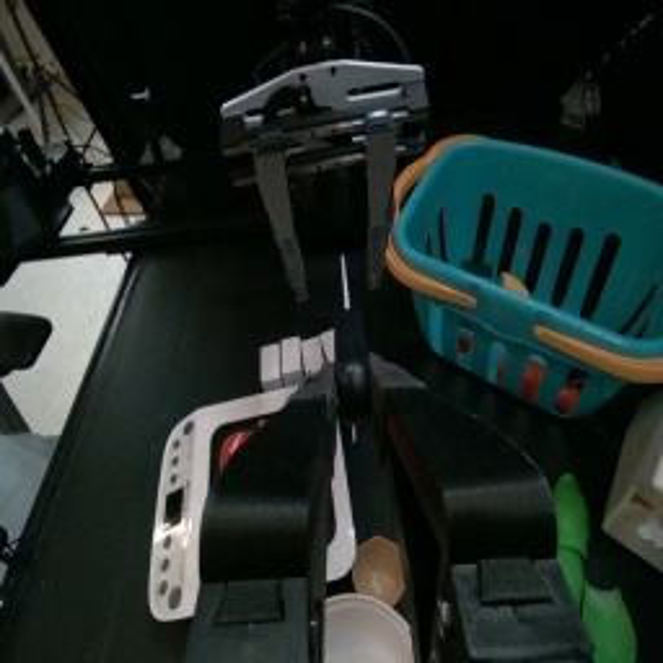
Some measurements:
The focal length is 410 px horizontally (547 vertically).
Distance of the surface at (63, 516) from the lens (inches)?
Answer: Its depth is about 16.6 in.
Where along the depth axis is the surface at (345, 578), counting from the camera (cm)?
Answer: 35.6 cm, roughly.
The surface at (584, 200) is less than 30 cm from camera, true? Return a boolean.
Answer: false
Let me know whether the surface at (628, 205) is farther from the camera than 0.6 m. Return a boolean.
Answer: false
